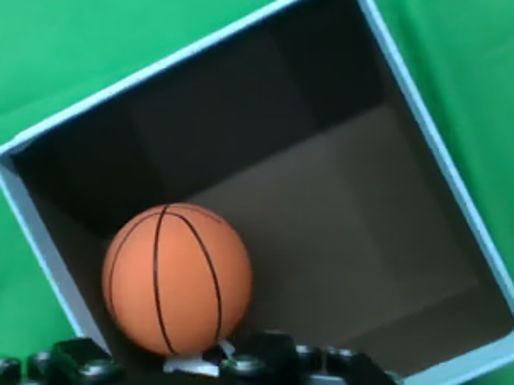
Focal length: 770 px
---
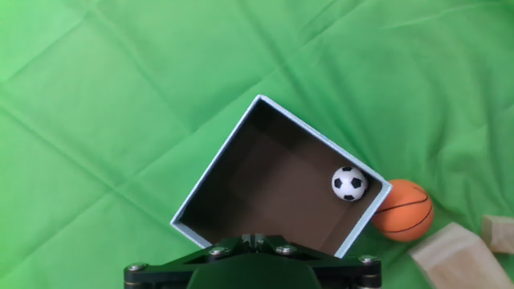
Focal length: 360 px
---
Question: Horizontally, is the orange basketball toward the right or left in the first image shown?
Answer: Left

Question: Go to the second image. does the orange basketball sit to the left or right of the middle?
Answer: Right

